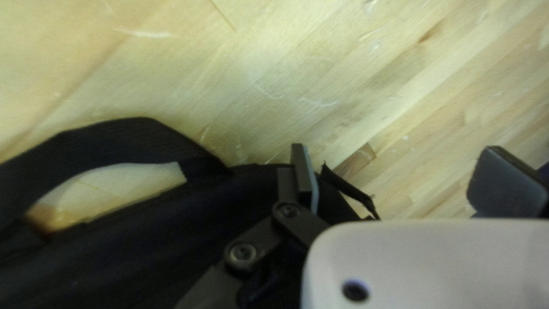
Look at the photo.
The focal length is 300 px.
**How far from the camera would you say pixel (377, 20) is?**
6.3 inches

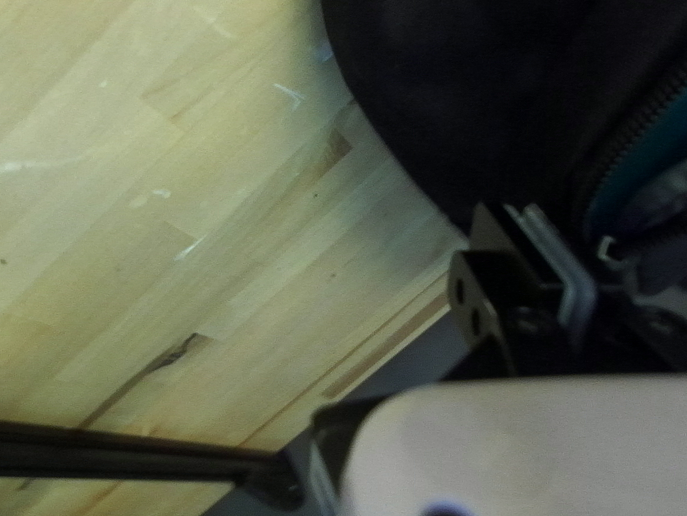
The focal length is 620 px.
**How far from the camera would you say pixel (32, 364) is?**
11.4 inches

